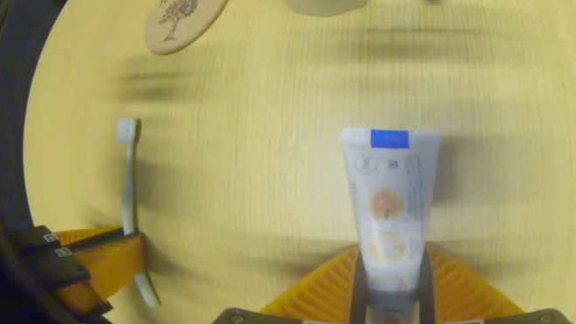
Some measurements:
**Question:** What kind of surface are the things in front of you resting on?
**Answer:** A light wood-grain tabletop.

**Question:** In terms of distance to the camera, which is greater: pixel [423, 109] or pixel [237, 306]?
**Answer:** pixel [237, 306]

**Question:** Depth check: which is nearer the camera, pixel [403, 308] or pixel [297, 192]?
**Answer:** pixel [403, 308]

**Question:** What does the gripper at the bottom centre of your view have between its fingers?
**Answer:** It has a white tube with orange pictures and a blue patch at its flat end.

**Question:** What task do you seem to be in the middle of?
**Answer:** I seem to be picking up or moving items on a table, including a tube and a toothbrush.

